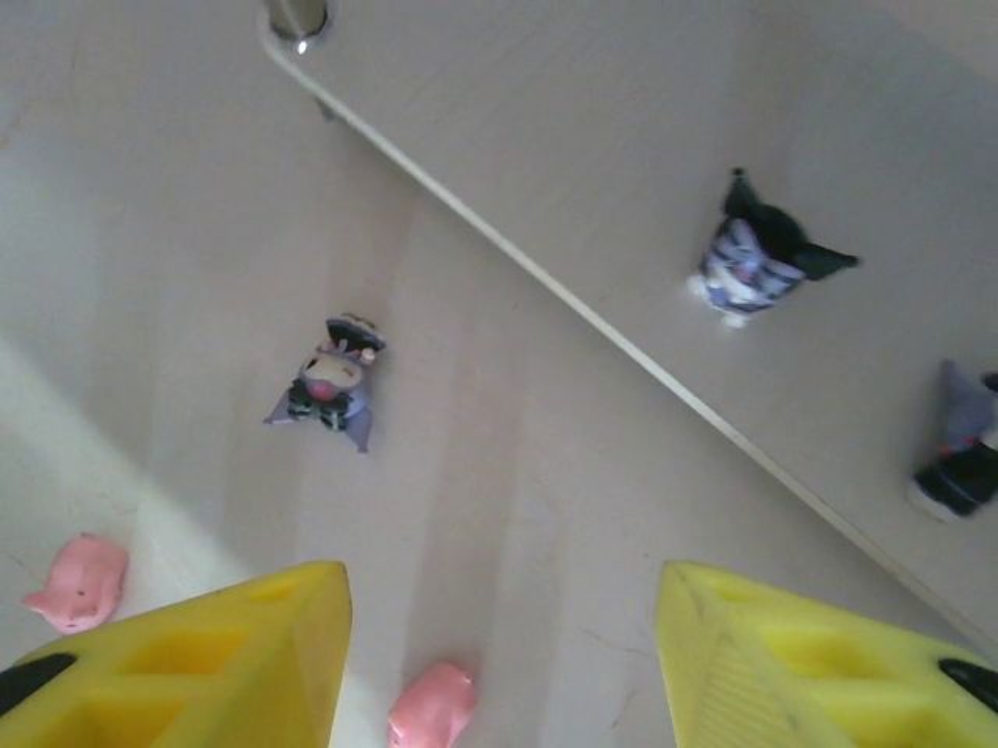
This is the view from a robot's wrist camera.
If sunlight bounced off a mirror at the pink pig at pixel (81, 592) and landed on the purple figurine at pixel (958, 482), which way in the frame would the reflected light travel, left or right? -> Right.
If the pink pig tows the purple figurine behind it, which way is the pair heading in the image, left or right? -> Left.
